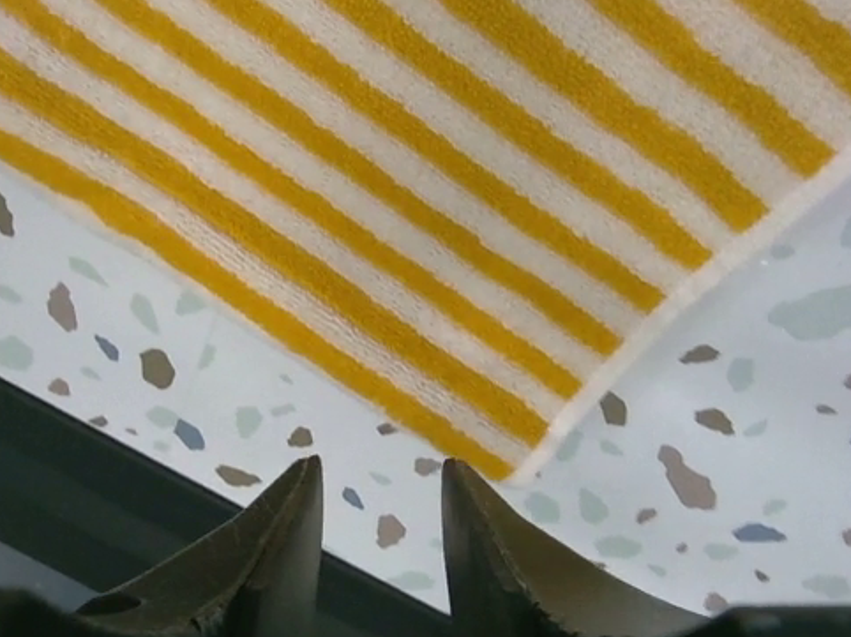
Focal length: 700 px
[INFO] gripper tip distance to the striped cloth at (449,170) (centimetres): 9
